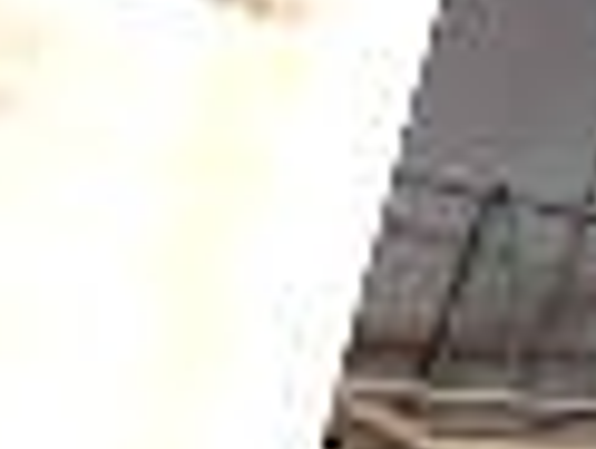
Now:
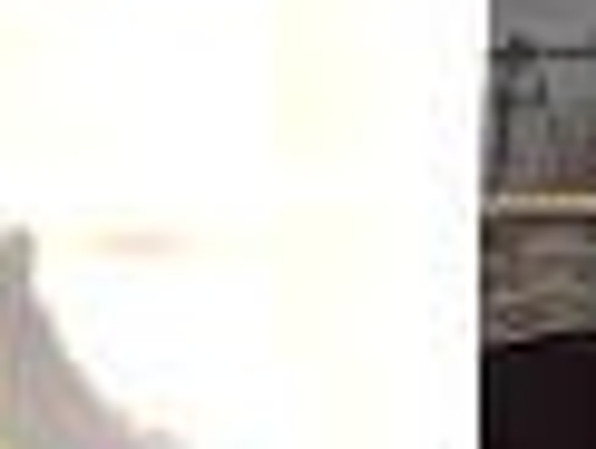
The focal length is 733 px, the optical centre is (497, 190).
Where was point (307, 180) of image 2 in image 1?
out of view
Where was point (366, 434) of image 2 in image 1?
out of view
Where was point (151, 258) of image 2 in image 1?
out of view
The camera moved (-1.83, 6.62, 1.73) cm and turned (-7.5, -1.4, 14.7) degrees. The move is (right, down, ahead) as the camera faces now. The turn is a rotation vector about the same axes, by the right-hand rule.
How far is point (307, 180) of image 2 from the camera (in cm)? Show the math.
In image 1: out of view, so can't triangulate
Depth ≈ 11.0 cm
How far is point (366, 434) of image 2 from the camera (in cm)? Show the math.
In image 1: out of view, so can't triangulate
Depth ≈ 12.7 cm
